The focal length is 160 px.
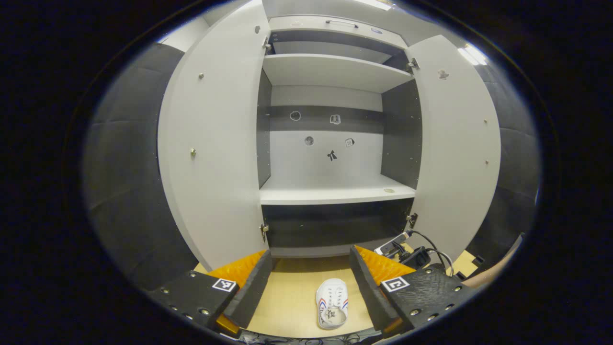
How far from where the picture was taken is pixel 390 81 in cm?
42.0

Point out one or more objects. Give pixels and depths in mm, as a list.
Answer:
- bare shelf [330, 191]: 428 mm

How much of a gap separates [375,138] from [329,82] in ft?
1.08

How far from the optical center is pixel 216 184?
0.585 ft

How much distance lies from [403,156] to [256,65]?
0.56 metres

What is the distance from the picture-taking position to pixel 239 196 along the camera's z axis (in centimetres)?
25.0

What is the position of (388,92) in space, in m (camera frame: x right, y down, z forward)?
(0.353, -0.410, 0.503)

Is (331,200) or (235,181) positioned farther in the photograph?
(331,200)

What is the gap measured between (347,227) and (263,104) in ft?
1.92

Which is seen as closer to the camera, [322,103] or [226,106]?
[226,106]

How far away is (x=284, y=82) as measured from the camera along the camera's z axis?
1.689ft

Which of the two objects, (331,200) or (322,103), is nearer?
(331,200)

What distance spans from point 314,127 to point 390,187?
37.6 cm

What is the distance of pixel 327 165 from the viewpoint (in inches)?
24.23

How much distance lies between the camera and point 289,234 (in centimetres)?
51.6

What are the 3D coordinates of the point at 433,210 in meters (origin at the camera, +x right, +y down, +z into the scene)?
(0.356, 0.110, 0.309)

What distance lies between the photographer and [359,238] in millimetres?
474

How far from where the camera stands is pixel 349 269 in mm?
446
